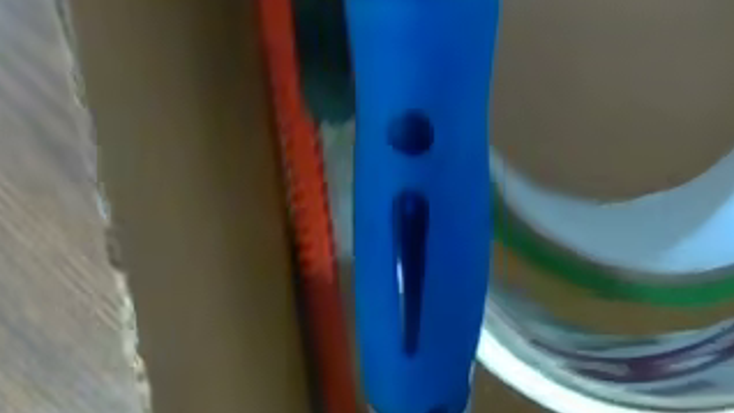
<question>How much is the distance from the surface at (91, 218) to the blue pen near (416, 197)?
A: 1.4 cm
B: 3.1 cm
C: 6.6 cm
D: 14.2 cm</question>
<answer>D</answer>
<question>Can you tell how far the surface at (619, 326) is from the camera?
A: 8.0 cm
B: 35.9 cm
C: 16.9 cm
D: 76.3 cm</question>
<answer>C</answer>
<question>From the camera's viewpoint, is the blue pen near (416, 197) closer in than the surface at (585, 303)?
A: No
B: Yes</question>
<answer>B</answer>
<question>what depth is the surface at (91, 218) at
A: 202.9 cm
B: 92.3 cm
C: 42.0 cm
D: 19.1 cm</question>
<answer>D</answer>
